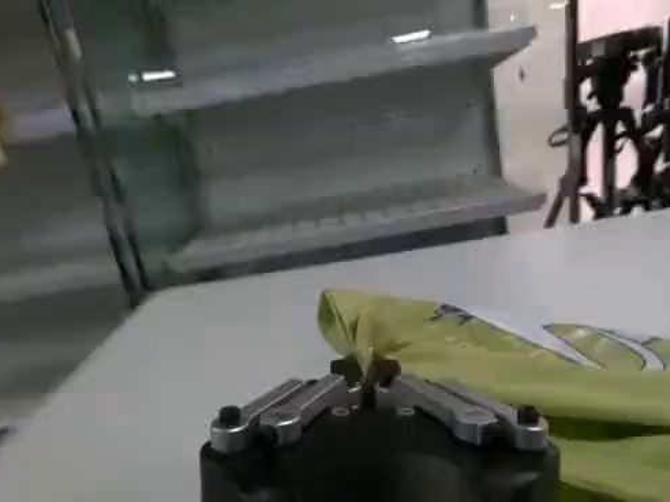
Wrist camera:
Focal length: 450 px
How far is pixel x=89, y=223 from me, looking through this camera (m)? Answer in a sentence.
Pixel x=89, y=223 sits about 1.41 metres away.
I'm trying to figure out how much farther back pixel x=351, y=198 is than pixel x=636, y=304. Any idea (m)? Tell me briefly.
by 0.96 metres
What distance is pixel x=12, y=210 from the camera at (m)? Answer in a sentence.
It's 1.40 metres away.
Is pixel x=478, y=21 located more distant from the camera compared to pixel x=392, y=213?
Yep.
